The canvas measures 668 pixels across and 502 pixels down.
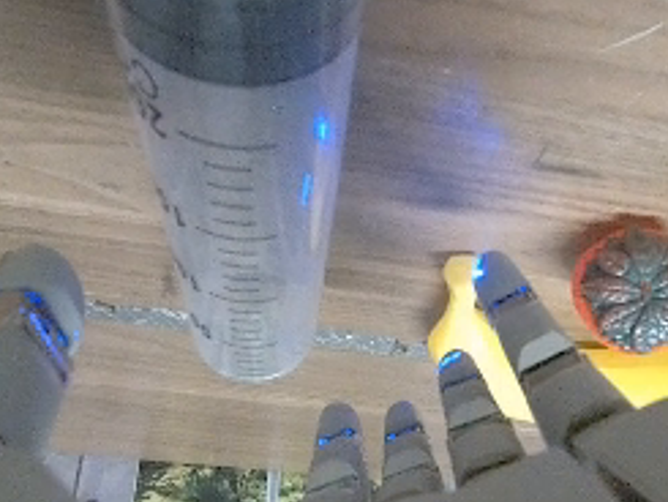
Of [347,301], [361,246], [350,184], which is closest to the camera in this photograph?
[350,184]

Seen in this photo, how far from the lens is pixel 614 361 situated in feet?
0.90

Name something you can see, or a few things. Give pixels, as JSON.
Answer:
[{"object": "clear syringe", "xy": [233, 105]}]

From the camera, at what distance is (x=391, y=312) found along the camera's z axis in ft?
0.90

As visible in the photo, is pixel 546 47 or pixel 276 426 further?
pixel 276 426

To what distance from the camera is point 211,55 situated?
0.11 m

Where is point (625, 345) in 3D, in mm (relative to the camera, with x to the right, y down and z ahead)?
(100, 30, 201)

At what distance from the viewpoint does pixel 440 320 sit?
10.13 inches

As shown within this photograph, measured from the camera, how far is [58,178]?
8.61 inches

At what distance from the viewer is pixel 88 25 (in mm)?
169

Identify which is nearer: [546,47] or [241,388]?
[546,47]

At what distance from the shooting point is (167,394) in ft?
1.25

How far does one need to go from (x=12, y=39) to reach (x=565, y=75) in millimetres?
145

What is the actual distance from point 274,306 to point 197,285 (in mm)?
22

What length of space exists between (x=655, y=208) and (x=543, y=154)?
5.0cm

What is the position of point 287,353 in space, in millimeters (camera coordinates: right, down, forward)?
(-16, 33, 211)

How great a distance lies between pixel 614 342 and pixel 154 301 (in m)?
0.20

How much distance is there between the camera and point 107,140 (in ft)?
0.66
